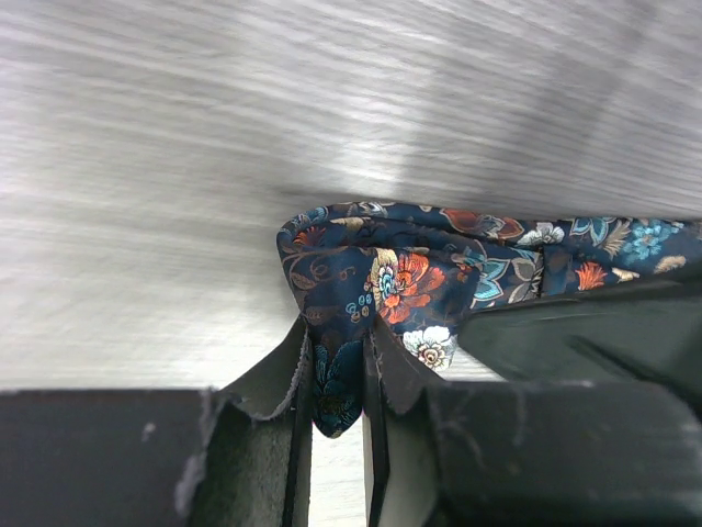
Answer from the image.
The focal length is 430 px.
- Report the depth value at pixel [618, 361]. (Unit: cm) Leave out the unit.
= 12.7
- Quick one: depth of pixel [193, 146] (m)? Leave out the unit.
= 0.142
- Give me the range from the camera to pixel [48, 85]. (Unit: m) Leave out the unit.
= 0.123
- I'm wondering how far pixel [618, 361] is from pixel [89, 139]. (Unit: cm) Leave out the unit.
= 17.4
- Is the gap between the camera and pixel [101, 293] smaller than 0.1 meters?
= no
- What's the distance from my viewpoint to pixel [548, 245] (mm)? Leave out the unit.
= 196
